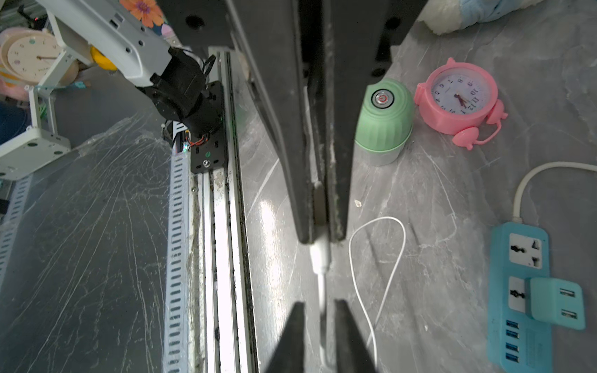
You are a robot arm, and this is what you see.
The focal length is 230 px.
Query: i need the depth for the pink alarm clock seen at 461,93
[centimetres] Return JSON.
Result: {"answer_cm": 35.3}
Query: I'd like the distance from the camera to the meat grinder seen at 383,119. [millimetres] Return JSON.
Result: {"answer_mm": 286}
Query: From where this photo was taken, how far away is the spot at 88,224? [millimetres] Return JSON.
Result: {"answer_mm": 484}
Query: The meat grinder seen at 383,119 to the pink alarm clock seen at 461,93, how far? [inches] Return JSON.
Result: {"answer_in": 6.9}
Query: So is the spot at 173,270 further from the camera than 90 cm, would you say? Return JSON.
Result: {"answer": false}
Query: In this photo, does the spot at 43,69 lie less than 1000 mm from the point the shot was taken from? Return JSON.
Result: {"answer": true}
